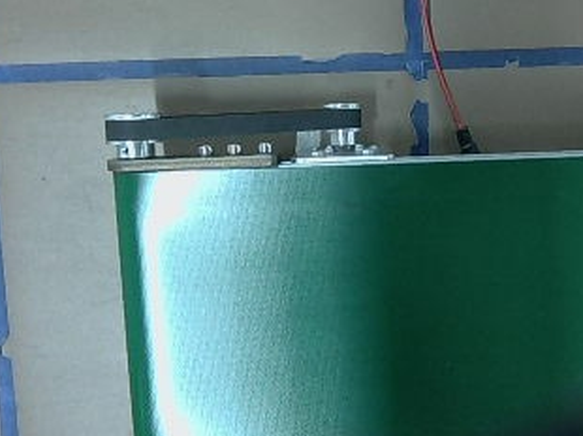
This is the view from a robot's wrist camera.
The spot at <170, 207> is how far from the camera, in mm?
425 mm
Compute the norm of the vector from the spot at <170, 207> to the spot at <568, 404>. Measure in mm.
220 mm
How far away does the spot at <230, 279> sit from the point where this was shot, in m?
0.429 m
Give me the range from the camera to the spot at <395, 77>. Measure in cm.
47.7 cm
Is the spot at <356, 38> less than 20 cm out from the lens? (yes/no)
no
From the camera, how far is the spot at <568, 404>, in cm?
42.8 cm
